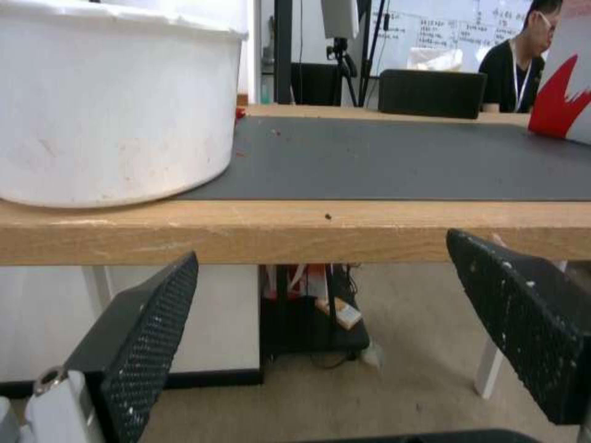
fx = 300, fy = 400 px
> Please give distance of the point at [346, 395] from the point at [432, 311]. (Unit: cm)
~63.8 cm
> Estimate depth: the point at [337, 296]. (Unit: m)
Approximately 1.384 m.
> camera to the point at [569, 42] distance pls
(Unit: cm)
46.9 cm, roughly.
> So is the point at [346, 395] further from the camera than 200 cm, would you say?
nope
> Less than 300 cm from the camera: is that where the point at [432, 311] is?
yep
